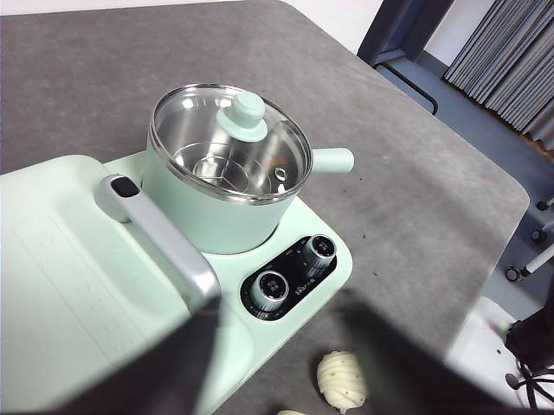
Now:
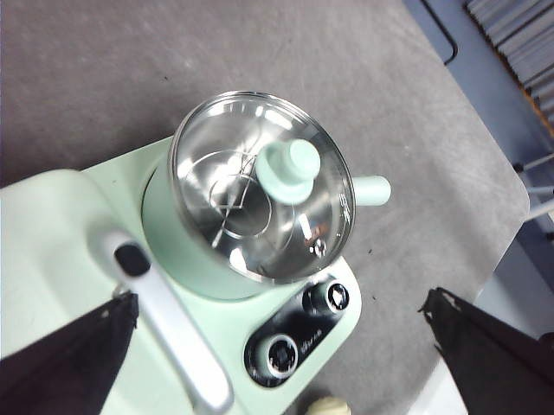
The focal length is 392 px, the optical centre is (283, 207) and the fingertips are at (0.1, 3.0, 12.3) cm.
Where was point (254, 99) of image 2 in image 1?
[211, 92]
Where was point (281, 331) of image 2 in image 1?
[271, 269]
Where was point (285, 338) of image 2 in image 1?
[274, 273]
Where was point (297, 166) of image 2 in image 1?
[245, 105]
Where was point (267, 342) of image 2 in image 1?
[258, 276]
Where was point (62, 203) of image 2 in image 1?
[74, 172]
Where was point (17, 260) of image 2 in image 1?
[40, 207]
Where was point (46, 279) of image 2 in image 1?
[62, 217]
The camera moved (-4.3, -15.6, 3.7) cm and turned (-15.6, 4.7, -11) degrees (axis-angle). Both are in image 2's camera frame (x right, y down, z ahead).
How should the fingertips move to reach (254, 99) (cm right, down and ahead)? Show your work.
Match in image 1: (211, 92)
Lens distortion: small
With the camera's turn undone = (211, 92) rotated by (15.6, -4.7, 11) degrees = (203, -58)
Parallax in y = -58 - 99 = -157 px
Pixels from centre = -58 - 207 = -265 px
Depth = (focal length * move down - pixels from centre * move ahead) / parallax = (392 * (-15.6) - (-265) * 3.7) / (-157) = (-6115.2 - (-980.5)) / (-157) = -5134.7 / (-157) = 32.7 cm
Right of the camera = (x - centre x) * depth / focal length = (254 - 283) * 32.7 / 392 = -2.4 cm
Down from the camera = (y - centre y) * depth / focal length = (99 - 207) * 32.7 / 392 = -9.0 cm
From the fingertips = (right, down, depth) - fingertips = (-2.4, -9.0, 32.7) - (0.1, 3.0, 12.3) = (-2.5, -12.0, 20.4) cm
Between the fingers? no
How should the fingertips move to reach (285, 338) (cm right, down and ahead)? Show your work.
Match in image 1: (274, 273)
Lens distortion: small
With the camera's turn undone = (274, 273) rotated by (15.6, -4.7, 11) degrees = (240, 160)
Parallax in y = 160 - 338 = -178 px
Pixels from centre = 160 - 207 = -47 px
Depth = (focal length * move down - pixels from centre * move ahead) / parallax = (392 * (-15.6) - (-47) * 3.7) / (-178) = (-6115.2 - (-173.9)) / (-178) = -5941.3 / (-178) = 33.4 cm
Right of the camera = (x - centre x) * depth / focal length = (285 - 283) * 33.4 / 392 = 0.2 cm
Down from the camera = (y - centre y) * depth / focal length = (338 - 207) * 33.4 / 392 = 11.2 cm
From the fingertips = (right, down, depth) - fingertips = (0.2, 11.2, 33.4) - (0.1, 3.0, 12.3) = (0.1, 8.2, 21.1) cm
Between the fingers? no
